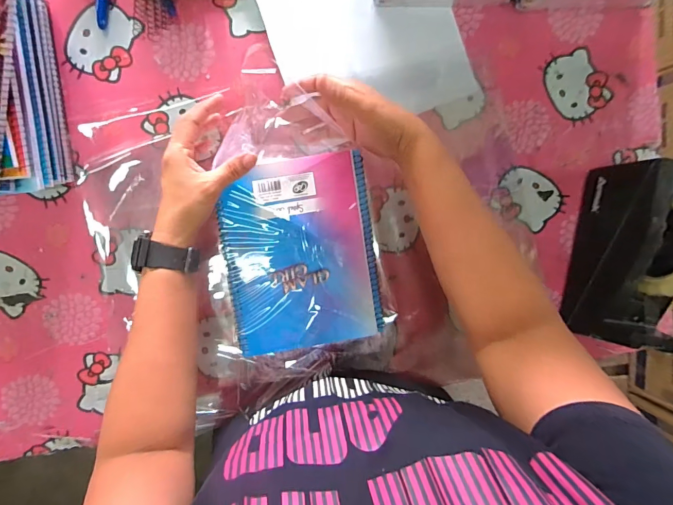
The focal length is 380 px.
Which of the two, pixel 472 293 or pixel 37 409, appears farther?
pixel 37 409

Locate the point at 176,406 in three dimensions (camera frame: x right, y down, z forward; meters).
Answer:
(-0.147, 0.141, 0.335)

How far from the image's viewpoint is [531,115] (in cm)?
48.7

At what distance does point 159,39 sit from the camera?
414mm

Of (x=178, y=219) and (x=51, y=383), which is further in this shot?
(x=51, y=383)

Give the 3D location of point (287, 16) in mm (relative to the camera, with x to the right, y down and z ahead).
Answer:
(-58, -269, 432)

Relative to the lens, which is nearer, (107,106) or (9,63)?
(9,63)

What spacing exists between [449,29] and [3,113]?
47.6cm

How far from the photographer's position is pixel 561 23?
48.6 centimetres

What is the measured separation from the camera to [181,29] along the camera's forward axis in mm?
418

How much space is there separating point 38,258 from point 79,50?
24.2 cm

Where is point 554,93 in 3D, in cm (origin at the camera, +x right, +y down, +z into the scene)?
(26.3, -19.4, 49.3)

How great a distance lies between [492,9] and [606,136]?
0.210 metres

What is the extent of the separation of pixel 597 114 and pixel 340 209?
351 mm

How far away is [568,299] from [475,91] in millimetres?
278

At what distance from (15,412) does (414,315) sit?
0.499 meters

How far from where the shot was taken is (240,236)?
39.2cm

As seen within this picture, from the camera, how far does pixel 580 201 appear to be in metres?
0.500

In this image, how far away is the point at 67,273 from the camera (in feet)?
1.385

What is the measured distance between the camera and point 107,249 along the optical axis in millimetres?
417

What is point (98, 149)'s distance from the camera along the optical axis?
41.0 cm
